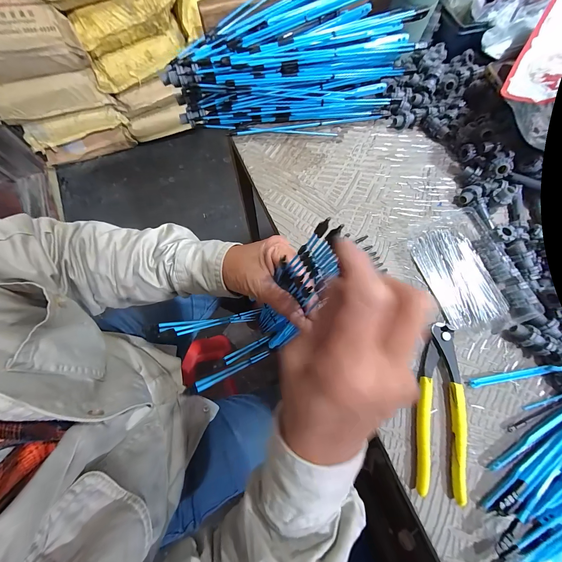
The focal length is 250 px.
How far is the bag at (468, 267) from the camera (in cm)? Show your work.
Opposite edges: (435, 217), (508, 326)
Actual size across the view ≈ 16.3 cm
Size in pixels = √((508 − 435)² + (326 − 217)²) = 131 px
Depth = focal length × actual size ÷ size in pixels = 250 × 16.3 ÷ 131 = 31.1 cm
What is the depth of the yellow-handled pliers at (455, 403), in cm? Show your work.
Opposite edges: (452, 330), (452, 497)
Actual size across the view ≈ 17.5 cm
Size in pixels = 497 − 330 = 167 px
Depth = focal length × actual size ÷ size in pixels = 250 × 17.5 ÷ 167 = 26.2 cm
